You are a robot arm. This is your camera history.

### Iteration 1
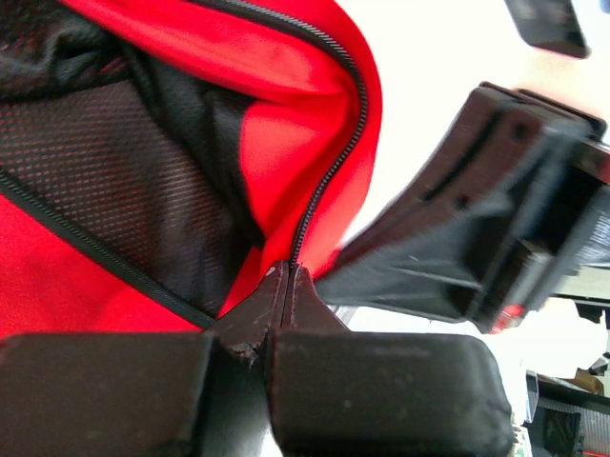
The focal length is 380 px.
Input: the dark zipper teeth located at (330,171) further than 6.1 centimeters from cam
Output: Yes.
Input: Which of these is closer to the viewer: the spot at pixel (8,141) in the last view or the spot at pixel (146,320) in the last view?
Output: spot at pixel (8,141) in the last view

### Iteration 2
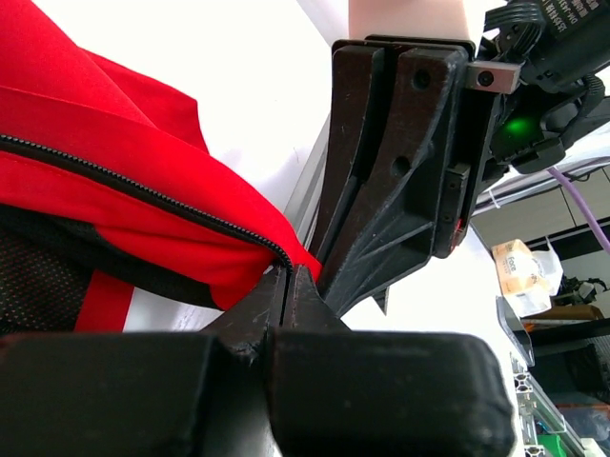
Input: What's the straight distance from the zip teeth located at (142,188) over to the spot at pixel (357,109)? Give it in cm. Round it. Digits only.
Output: 9
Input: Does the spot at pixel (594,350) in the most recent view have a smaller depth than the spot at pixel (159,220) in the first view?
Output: No.
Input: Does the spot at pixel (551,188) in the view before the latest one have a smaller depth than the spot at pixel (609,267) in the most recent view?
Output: Yes.
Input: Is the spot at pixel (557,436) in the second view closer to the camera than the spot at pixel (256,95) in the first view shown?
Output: No.
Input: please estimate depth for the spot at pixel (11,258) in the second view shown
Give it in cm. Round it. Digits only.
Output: 16
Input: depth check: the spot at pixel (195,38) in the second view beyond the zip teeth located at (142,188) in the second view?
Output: Yes.
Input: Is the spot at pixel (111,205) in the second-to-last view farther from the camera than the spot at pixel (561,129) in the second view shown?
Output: No.
